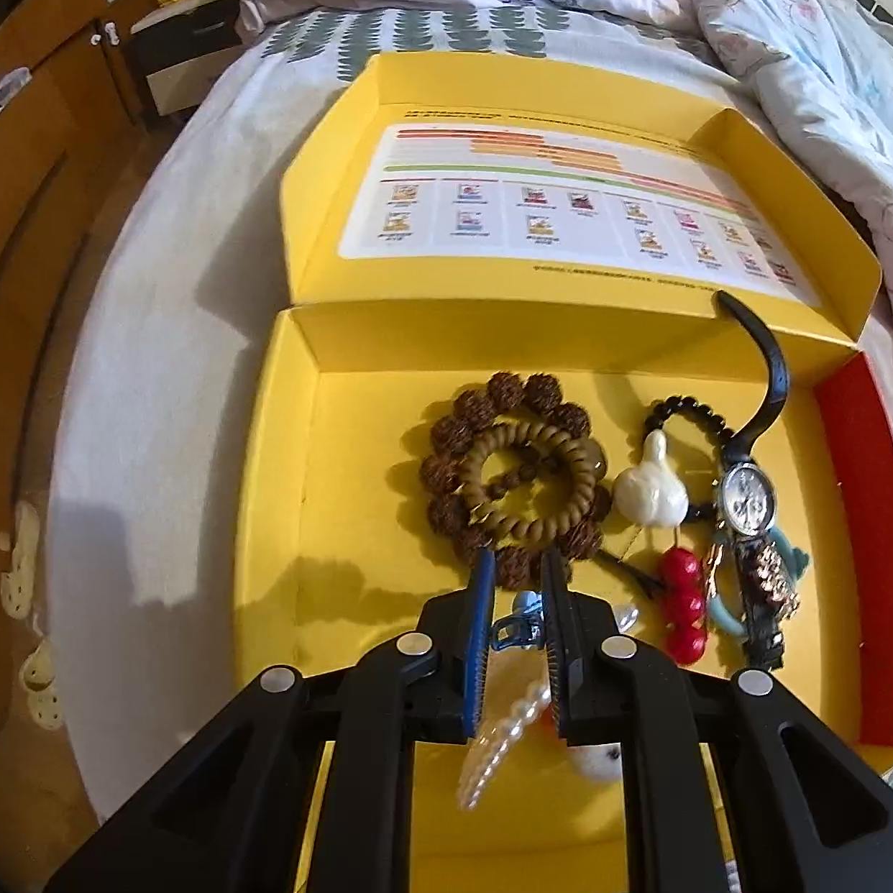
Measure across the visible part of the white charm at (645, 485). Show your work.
Physical size: about 2.8 cm
Edges: (613, 498), (675, 474)
Apparent size = sqrt((675 - 613)^2 + (498 - 474)^2) = 66 px
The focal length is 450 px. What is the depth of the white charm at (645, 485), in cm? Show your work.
Distance from the camera = focal length * physical size / apparent size = 450 * 2.8 / 66 = 19.1 cm
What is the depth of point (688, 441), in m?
0.227
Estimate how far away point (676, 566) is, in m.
0.184
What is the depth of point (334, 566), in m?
0.185
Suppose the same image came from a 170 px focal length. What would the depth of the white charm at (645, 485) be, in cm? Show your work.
Distance from the camera = focal length * physical size / apparent size = 170 * 2.8 / 66 = 7.2 cm
